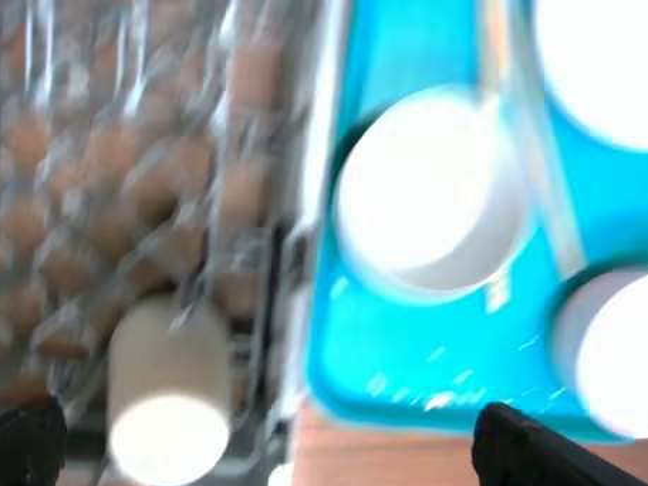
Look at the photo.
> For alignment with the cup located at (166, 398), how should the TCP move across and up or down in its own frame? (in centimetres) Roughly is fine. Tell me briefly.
The gripper should go 5 cm left and 8 cm down.
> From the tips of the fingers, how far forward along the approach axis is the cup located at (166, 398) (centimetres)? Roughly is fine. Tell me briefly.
9 cm.
